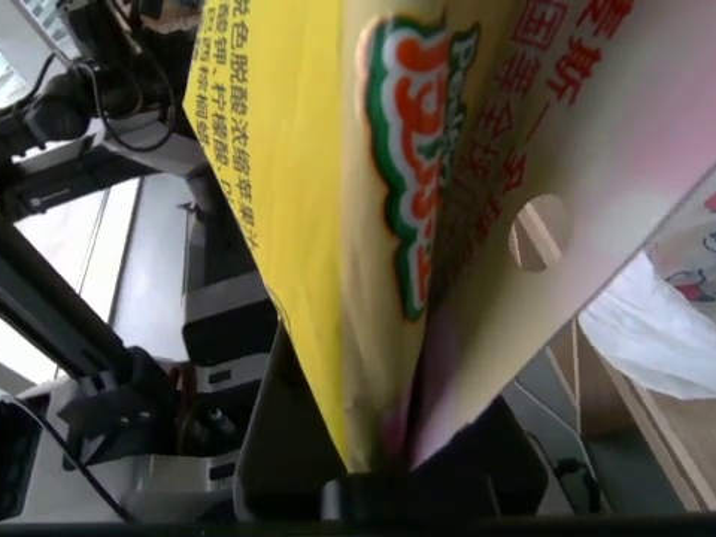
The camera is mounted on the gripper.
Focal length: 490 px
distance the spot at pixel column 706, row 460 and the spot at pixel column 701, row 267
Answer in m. around 0.195 m
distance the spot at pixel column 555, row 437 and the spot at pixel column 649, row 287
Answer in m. around 0.796 m
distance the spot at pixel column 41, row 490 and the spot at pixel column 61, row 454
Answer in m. around 0.034 m
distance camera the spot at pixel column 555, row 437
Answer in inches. around 44.2 in
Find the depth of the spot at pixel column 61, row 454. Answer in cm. around 41.3 cm
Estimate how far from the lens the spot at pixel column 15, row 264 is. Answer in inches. around 11.1 in
